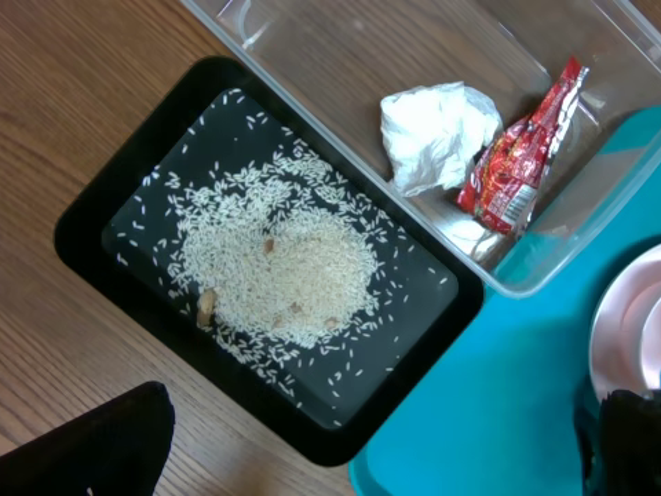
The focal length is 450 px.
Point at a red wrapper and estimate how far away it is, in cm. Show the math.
Location: (499, 193)
Edge pixels: (485, 224), (575, 59)
Span in the image = sqrt((575 - 485)^2 + (224 - 59)^2) = 188 px
Real span: about 13.4 cm
Depth = focal length * real span / span in the image = 450 * 13.4 / 188 = 32.1 cm
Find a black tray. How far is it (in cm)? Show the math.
Location: (327, 427)
Edge pixels: (127, 142), (411, 386)
Span in the image = sqrt((411 - 127)^2 + (386 - 142)^2) = 374 px
Real span: about 27.7 cm
Depth = focal length * real span / span in the image = 450 * 27.7 / 374 = 33.3 cm
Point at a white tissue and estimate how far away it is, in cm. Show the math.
Location: (439, 119)
Edge pixels: (385, 147), (500, 124)
Span in the image = sqrt((500 - 385)^2 + (147 - 124)^2) = 117 px
Real span: about 8.5 cm
Depth = focal length * real span / span in the image = 450 * 8.5 / 117 = 32.7 cm
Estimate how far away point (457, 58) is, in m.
0.359
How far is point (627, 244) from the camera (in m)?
0.373
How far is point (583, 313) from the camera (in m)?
0.374
